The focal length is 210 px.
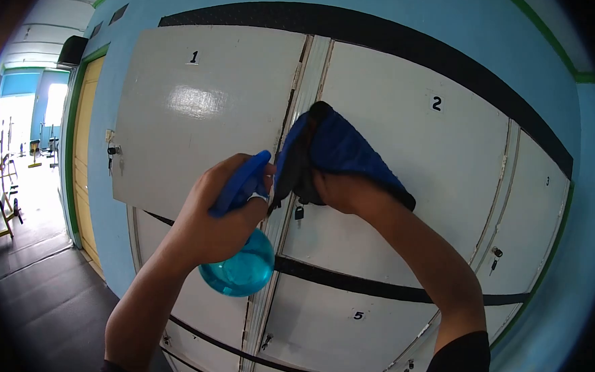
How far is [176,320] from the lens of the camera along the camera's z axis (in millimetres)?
537

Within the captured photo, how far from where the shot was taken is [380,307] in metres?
0.395

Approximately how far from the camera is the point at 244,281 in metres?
0.225

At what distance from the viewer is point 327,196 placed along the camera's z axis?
0.328 m

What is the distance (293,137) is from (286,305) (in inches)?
15.65

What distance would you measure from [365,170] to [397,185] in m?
0.058

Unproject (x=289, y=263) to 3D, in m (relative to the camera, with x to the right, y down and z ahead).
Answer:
(-0.017, 0.158, 0.403)

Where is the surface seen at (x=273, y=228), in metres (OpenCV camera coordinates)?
(-0.047, 0.081, 0.392)

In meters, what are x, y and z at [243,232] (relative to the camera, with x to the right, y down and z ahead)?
(-0.048, 0.040, 0.175)

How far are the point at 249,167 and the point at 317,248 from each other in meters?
0.247

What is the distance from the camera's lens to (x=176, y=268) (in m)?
0.161

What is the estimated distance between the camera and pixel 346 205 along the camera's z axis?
31.5 cm

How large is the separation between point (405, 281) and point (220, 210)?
394 millimetres

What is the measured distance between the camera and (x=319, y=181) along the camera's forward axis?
0.332 metres

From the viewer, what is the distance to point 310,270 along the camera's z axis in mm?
395

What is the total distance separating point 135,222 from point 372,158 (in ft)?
2.131

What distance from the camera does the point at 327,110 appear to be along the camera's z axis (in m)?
0.312
